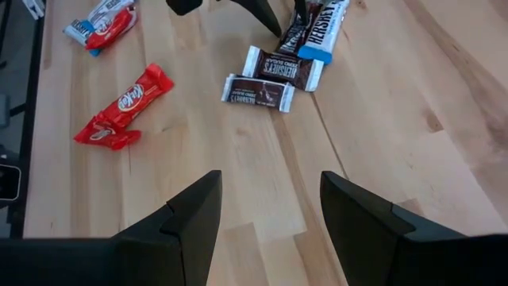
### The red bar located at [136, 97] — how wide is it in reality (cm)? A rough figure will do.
about 3 centimeters

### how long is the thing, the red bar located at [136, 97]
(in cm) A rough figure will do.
about 8 centimeters

